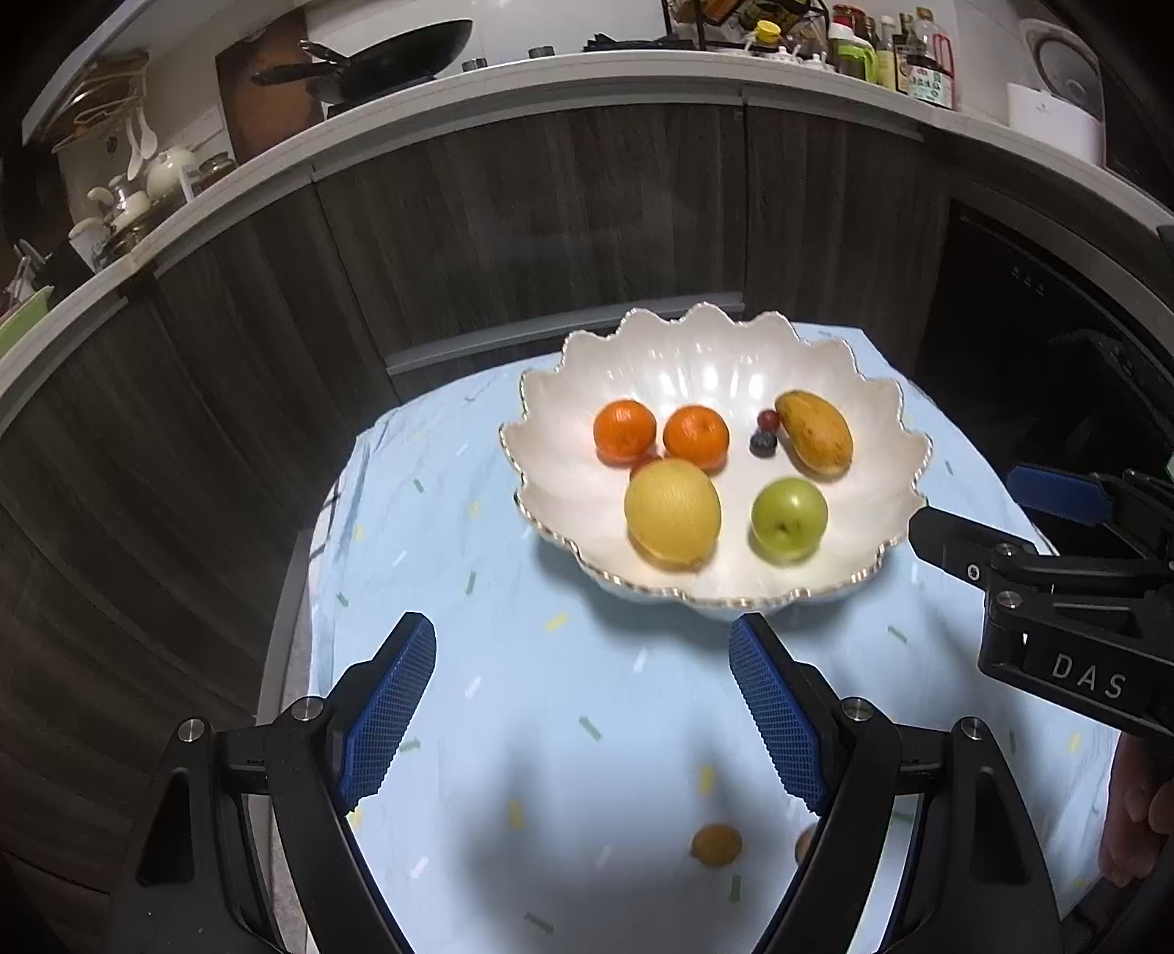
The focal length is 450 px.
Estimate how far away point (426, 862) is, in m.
0.163
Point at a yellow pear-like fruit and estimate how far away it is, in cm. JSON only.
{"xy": [672, 512], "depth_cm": 23.8}
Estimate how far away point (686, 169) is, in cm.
47.2
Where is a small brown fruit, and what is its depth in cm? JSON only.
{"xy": [716, 845], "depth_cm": 14.9}
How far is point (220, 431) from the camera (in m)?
0.645
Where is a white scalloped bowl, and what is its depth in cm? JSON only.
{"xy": [866, 412], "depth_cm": 28.3}
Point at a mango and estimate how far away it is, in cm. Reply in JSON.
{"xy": [815, 442], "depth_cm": 27.7}
